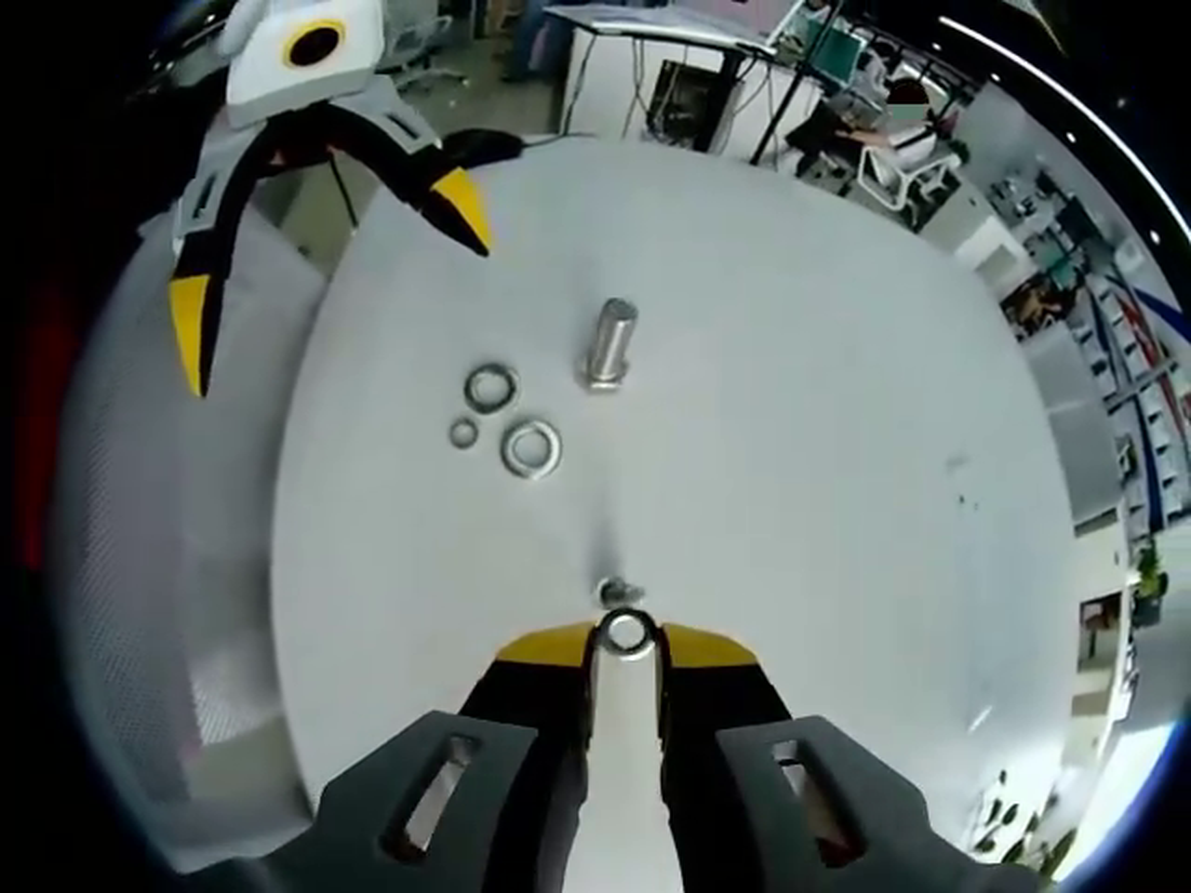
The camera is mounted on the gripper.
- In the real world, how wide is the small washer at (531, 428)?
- 1.4 inches
